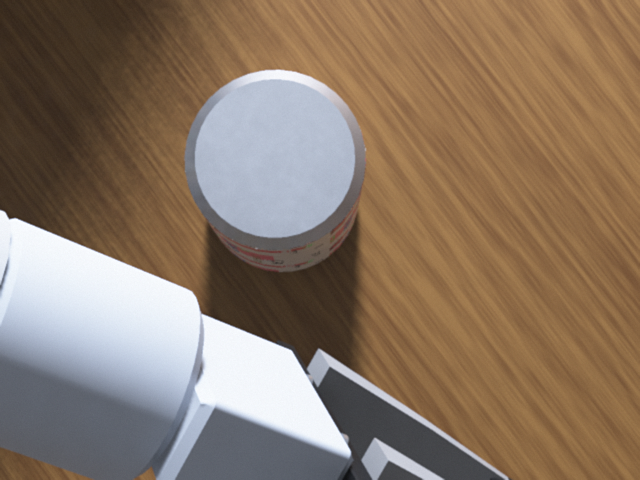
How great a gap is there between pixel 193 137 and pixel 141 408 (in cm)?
22.3

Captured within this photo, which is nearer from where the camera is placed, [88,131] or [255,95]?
[255,95]

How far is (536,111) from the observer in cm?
69.9

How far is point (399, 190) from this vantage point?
696 millimetres

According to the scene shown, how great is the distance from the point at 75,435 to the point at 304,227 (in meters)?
0.217

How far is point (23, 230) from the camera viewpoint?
0.369m

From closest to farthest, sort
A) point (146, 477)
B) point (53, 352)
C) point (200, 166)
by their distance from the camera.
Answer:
point (53, 352) < point (200, 166) < point (146, 477)

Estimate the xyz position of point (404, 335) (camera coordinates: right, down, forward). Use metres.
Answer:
(0.037, 0.041, 0.690)

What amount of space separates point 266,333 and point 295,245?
12.3cm

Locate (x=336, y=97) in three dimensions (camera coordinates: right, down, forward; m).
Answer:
(0.006, -0.052, 0.579)

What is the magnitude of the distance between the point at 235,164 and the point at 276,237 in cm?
3.0

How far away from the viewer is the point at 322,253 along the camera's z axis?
25.65 inches

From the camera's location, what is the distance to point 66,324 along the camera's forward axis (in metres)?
0.360

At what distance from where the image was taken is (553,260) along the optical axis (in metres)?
0.693

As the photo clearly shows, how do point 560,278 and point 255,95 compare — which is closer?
point 255,95

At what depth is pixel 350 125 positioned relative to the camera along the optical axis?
57.6 centimetres

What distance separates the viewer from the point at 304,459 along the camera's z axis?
379 mm

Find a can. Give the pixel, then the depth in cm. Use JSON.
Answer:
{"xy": [277, 169], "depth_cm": 57.4}
